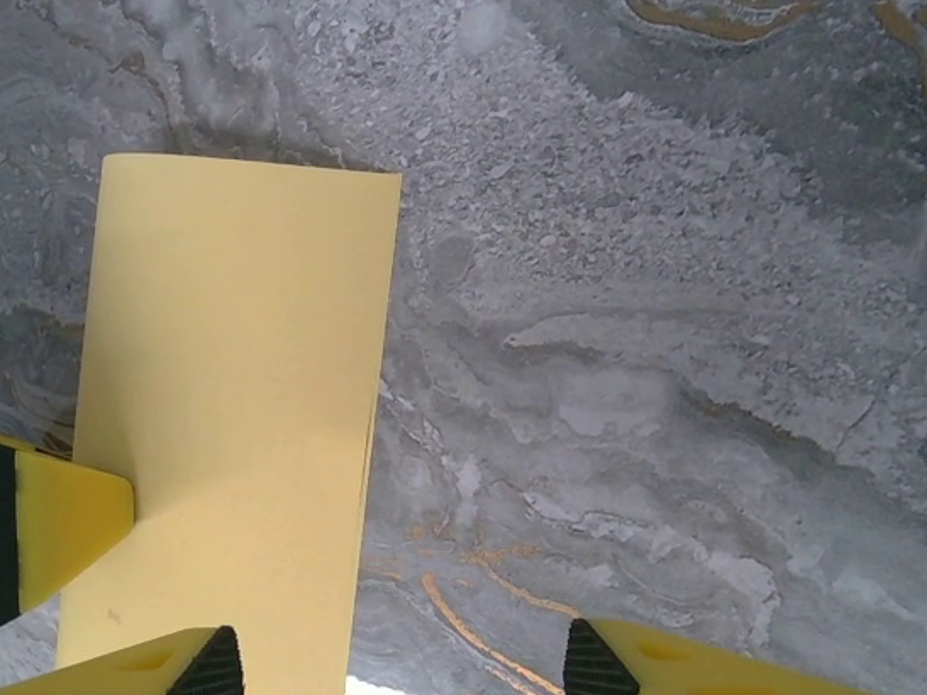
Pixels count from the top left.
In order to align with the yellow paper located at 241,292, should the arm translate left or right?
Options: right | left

left

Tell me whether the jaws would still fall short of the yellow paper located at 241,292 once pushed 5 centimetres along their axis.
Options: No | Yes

Yes

